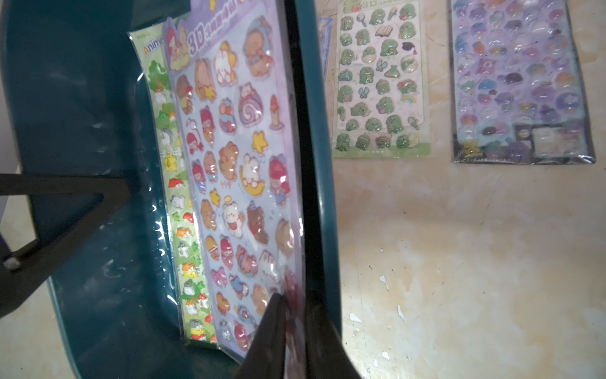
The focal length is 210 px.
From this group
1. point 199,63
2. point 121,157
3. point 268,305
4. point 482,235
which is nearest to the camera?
point 268,305

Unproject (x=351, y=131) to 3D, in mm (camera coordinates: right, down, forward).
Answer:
(60, -56, 236)

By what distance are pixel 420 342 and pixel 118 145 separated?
28.6cm

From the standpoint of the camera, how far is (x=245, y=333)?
13.8 centimetres

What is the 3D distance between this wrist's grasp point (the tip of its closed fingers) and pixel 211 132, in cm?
9.7

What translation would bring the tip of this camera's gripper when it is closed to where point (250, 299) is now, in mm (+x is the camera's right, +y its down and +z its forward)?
(-28, 13, 31)

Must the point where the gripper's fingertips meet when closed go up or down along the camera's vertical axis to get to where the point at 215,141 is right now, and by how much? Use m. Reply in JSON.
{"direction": "up", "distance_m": 0.074}

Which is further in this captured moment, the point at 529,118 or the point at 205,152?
the point at 529,118

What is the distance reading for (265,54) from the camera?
8.5 centimetres

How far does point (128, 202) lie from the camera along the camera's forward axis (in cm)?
16.4

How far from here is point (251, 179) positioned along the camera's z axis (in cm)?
10.6

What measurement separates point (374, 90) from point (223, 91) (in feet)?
0.614

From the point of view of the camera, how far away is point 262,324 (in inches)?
3.02

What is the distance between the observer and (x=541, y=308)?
0.539 feet

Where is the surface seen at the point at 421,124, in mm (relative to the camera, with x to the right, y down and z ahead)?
(126, -57, 215)

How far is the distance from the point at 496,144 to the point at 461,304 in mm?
136

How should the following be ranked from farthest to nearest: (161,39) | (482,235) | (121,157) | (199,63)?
(482,235) > (121,157) > (161,39) > (199,63)

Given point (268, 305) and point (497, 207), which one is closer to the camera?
point (268, 305)

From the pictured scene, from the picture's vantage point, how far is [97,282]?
151 millimetres

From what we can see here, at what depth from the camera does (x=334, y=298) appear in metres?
0.078

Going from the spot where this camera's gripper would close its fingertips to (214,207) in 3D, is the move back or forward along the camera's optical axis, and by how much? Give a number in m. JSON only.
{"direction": "forward", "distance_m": 0.041}

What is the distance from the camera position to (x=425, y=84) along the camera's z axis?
0.726ft

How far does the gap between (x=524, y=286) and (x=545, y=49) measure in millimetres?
200

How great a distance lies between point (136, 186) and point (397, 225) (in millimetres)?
230

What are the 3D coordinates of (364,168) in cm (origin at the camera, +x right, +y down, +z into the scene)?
(7.1, -1.6, 22.4)

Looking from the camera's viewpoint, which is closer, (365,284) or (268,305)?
(268,305)

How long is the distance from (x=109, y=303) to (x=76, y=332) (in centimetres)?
2.0
